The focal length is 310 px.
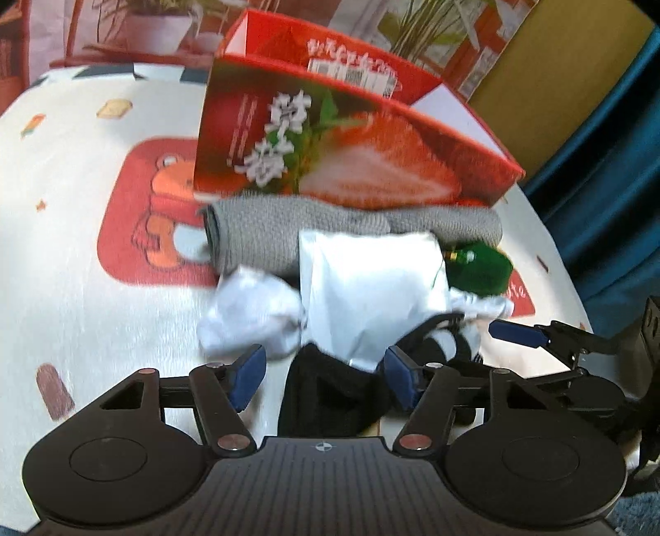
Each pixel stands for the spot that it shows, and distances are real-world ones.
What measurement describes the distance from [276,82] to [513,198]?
22.67 inches

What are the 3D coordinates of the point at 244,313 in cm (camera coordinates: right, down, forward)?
(-4.5, 2.2, 16.4)

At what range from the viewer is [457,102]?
332mm

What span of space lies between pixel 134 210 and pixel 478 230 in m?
0.29

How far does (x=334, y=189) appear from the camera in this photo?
243mm

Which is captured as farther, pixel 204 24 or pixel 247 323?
pixel 204 24

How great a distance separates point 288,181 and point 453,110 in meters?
0.26

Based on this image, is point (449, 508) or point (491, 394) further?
point (491, 394)

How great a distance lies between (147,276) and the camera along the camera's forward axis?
6.85 inches

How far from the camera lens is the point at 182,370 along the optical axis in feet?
0.50

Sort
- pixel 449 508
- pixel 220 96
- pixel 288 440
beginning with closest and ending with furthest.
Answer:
pixel 449 508 < pixel 288 440 < pixel 220 96

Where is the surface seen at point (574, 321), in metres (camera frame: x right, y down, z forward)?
(0.403, 0.079, 0.380)

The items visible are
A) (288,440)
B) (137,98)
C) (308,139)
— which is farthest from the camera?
(137,98)

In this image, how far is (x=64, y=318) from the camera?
0.438 feet

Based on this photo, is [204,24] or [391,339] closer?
[391,339]

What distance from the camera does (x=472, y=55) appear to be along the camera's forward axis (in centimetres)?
48.2

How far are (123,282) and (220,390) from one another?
0.431 feet

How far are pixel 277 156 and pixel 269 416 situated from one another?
172mm

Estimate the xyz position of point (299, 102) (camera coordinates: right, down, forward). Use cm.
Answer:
(-1.8, -10.9, 17.5)

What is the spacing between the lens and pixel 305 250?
18.4 cm

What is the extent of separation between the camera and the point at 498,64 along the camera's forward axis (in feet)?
1.61

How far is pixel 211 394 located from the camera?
3.06 inches

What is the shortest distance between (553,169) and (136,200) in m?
0.84
